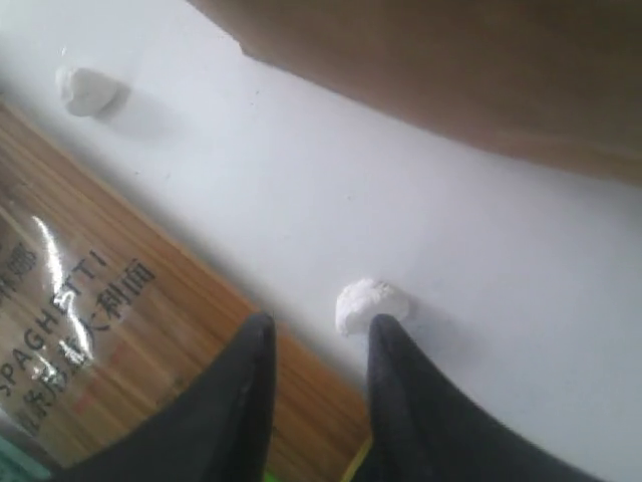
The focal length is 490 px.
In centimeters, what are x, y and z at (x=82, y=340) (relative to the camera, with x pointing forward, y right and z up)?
(16.4, -7.8, -4.0)

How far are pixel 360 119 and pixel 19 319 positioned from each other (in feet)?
0.44

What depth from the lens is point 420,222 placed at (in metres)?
0.17

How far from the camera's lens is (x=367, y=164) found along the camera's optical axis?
175 mm

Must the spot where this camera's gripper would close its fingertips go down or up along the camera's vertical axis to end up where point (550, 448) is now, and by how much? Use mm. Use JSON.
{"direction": "down", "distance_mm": 42}

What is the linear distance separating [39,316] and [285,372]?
0.277 ft

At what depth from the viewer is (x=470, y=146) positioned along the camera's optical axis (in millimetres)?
164

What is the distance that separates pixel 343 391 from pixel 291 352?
21 mm

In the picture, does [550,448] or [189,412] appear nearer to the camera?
[189,412]

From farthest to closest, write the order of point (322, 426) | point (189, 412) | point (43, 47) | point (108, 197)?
point (43, 47), point (108, 197), point (322, 426), point (189, 412)

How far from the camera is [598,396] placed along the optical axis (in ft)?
0.52

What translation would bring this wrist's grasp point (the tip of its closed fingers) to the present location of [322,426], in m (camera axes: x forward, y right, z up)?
(0.036, 0.001, -0.033)

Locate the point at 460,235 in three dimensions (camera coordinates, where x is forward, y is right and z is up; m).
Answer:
(0.168, 0.048, -0.005)

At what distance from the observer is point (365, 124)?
0.576 feet

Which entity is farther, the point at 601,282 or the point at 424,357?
the point at 601,282

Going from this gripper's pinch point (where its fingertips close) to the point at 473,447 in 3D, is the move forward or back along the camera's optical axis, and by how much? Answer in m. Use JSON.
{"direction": "back", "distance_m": 0.053}

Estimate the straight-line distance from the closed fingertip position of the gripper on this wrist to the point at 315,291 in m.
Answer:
0.06

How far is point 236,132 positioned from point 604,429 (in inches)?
6.29

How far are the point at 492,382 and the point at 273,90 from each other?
127 millimetres

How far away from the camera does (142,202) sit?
0.19 metres

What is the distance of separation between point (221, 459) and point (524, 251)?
0.13 meters

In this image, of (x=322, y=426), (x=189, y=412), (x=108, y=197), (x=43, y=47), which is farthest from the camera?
(x=43, y=47)

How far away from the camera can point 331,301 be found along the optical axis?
0.18 m

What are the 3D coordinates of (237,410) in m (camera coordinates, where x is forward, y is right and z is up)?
(0.077, -0.013, -0.029)

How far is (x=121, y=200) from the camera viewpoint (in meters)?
0.18

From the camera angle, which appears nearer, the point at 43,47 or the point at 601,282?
the point at 601,282

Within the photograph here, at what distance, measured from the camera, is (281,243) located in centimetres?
18.1
